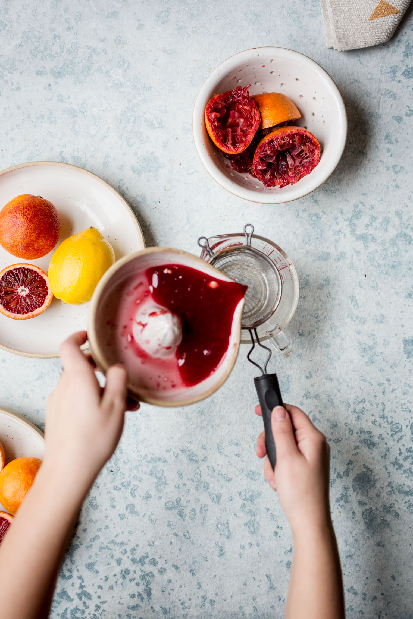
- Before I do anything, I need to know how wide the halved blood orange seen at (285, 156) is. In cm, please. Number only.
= 6.9
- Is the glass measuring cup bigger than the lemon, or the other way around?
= glass measuring cup
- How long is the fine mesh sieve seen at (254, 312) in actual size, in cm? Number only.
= 23.4
